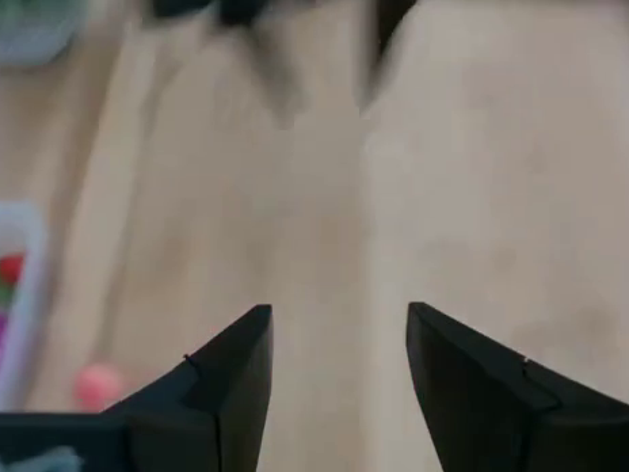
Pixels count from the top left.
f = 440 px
In the gripper's forward direction, the gap from the tips to the red strawberry measures 18.1 cm.
Measured sideways from the fingers, the position of the red strawberry is 20.9 cm to the left.
